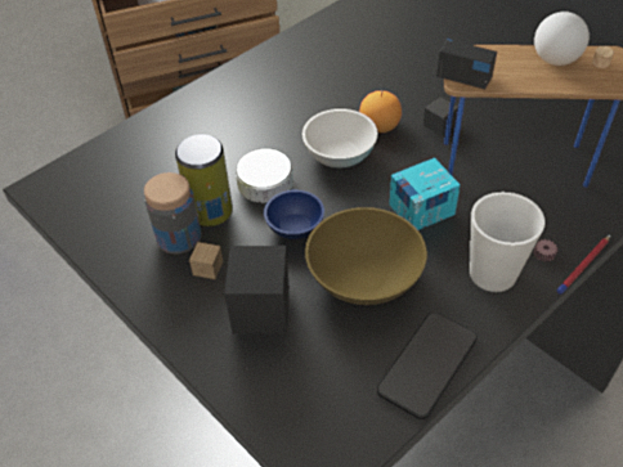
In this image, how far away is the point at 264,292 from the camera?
2.825 feet

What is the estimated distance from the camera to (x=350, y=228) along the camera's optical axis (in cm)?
100.5

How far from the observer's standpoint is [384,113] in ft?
3.704

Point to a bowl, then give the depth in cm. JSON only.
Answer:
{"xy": [294, 214], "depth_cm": 105.6}

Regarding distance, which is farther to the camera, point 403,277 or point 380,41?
point 380,41

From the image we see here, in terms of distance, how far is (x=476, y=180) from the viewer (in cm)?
109.6

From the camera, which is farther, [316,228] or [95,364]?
[95,364]

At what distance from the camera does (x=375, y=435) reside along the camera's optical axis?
32.61 inches

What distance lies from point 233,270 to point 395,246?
9.36 inches

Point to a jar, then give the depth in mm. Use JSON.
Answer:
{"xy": [173, 212], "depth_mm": 952}

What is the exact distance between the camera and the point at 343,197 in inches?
42.56

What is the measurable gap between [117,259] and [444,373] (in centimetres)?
47.3

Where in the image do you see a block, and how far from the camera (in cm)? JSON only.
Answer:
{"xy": [206, 260], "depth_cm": 96.6}

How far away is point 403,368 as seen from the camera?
87.6 cm

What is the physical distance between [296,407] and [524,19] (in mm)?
891

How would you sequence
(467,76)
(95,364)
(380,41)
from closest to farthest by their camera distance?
(467,76)
(380,41)
(95,364)

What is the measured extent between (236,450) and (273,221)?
937 mm

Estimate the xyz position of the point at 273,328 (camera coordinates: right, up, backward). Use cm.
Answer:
(-4.8, -12.0, -91.4)

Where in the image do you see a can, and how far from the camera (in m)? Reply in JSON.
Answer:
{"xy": [206, 178], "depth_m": 0.975}

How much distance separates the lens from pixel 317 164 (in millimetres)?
1130

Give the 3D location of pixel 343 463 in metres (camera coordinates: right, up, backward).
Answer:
(0.035, -0.258, -0.807)
